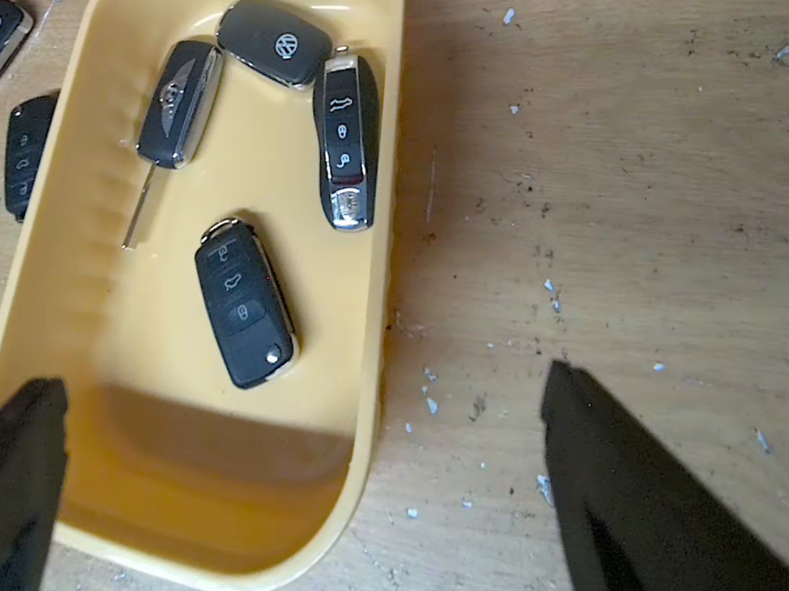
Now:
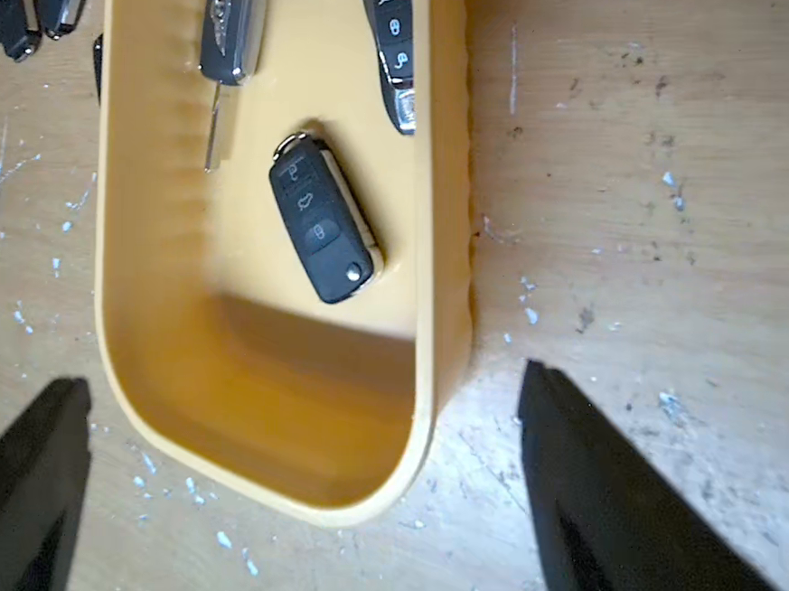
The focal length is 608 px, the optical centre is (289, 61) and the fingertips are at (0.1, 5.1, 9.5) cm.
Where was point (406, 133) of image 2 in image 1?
[339, 228]
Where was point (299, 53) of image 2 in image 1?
[235, 149]
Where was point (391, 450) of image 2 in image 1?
[310, 519]
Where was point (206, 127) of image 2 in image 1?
[131, 206]
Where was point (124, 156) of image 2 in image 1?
[51, 217]
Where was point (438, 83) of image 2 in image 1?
[392, 183]
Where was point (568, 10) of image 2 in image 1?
[478, 143]
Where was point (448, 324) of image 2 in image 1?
[377, 389]
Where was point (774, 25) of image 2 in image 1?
[623, 174]
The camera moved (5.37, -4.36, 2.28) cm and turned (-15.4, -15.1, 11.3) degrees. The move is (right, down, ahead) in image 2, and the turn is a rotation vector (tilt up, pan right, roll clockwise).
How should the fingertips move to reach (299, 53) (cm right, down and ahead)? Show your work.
Same point in image 1: (235, 149)
Lens distortion: small
With the camera's turn undone = (235, 149) rotated by (15.4, 15.1, -11.3) degrees = (399, -22)
Shift in x = 399 - 299 = 100 px
Pixels from centre = 399 - 289 = 110 px
Depth = (focal length * move right - pixels from centre * move ahead) / shift = (608 * 5.37 - 110 * 2.28) / 100 = (3264.96 - 250.8) / 100 = 3014.16 / 100 = 30.1 cm
Right of the camera = (x - centre x) * depth / focal length = (299 - 289) * 30.1 / 608 = 0.5 cm
Down from the camera = (y - centre y) * depth / focal length = (53 - 61) * 30.1 / 608 = -0.4 cm
From the fingertips = (right, down, depth) - fingertips = (0.5, -0.4, 30.1) - (0.1, 5.1, 9.5) = (0.4, -5.5, 20.6) cm
If I closed now, would that point be between the fingertips? no
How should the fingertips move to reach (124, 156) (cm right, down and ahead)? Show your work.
Same point in image 1: (51, 217)
Lens distortion: small
With the camera's turn undone = (51, 217) rotated by (15.4, 15.1, -11.3) degrees = (243, 71)
Shift in x = 243 - 124 = 119 px
Pixels from centre = 243 - 289 = -46 px
Depth = (focal length * move right - pixels from centre * move ahead) / shift = (608 * 5.37 - (-46) * 2.28) / 119 = (3264.96 - (-104.88)) / 119 = 3369.84 / 119 = 28.3 cm
Right of the camera ≈ -7.7 cm
Down from the camera ≈ 4.2 cm
From the fingertips = (right, down, depth) - fingertips = (-7.7, 4.2, 28.3) - (0.1, 5.1, 9.5) = (-7.8, -0.9, 18.8) cm
If I closed now, would that point be between the fingertips? no
